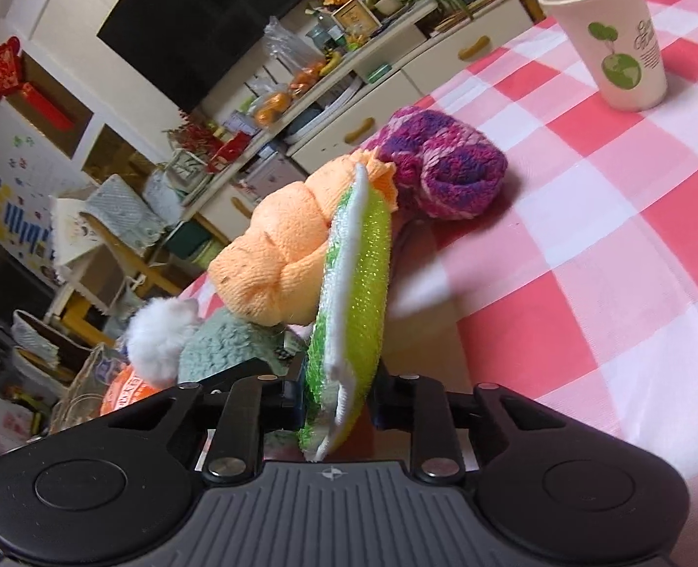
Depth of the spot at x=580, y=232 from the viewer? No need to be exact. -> 17 cm
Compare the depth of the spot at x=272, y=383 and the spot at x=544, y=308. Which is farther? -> the spot at x=544, y=308
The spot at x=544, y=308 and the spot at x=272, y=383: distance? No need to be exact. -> 14 cm
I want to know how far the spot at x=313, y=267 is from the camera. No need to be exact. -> 17 cm
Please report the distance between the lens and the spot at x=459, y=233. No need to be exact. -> 24 cm
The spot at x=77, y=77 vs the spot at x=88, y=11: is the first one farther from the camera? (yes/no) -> yes
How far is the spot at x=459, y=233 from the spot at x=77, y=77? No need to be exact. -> 201 cm
